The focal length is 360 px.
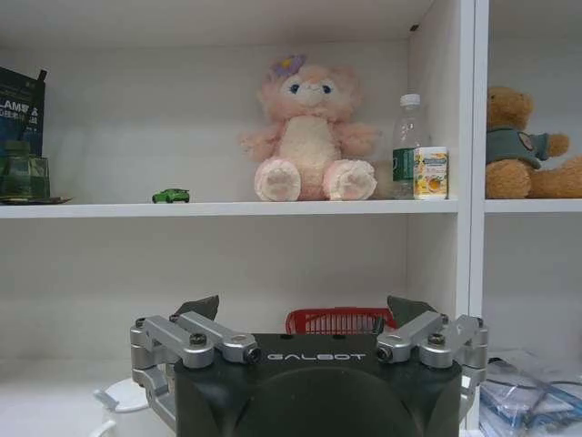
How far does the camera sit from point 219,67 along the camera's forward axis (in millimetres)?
743

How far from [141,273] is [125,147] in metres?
0.273

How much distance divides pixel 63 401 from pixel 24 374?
17.0cm

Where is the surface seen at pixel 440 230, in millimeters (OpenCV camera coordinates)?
(249, 15, 577)

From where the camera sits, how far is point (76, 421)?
1.871 ft

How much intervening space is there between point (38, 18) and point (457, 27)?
0.693 m

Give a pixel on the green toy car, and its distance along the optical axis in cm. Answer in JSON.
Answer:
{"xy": [171, 195], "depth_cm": 59.9}

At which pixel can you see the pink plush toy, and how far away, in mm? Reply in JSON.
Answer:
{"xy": [311, 130], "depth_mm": 615}

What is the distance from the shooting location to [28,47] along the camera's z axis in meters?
0.739

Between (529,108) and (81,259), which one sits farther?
(81,259)

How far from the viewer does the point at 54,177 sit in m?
0.769

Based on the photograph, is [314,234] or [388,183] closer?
[388,183]

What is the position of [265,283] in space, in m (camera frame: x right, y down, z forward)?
(-0.047, 0.134, 0.770)

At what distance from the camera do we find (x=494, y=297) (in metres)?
0.759

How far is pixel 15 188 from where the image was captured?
2.115 ft

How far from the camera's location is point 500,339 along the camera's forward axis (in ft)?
2.507

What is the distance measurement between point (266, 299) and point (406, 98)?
1.585 feet

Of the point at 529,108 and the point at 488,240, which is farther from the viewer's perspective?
the point at 488,240

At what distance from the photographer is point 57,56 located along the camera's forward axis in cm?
74.9
